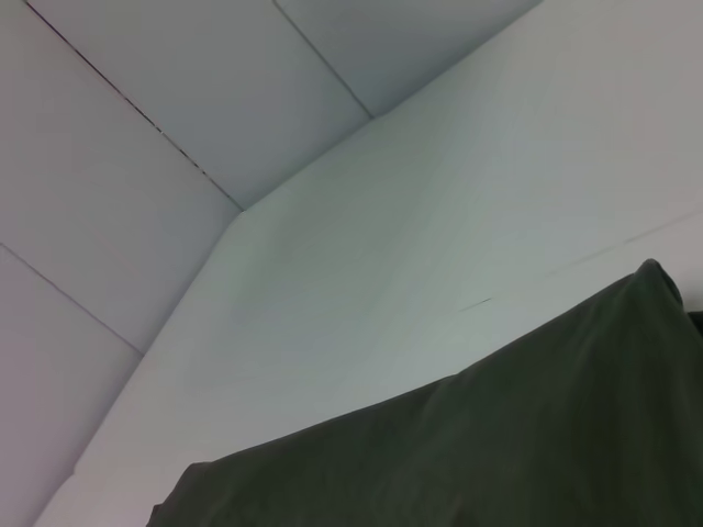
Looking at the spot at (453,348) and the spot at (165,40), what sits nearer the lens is the spot at (453,348).
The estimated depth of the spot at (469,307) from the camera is 19.4 inches.
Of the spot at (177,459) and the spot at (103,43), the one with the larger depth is the spot at (103,43).
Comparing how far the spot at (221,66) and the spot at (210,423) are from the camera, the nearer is the spot at (210,423).
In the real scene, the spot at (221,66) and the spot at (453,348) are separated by 31.4 inches, point to point.
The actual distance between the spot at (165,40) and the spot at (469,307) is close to 32.8 inches.
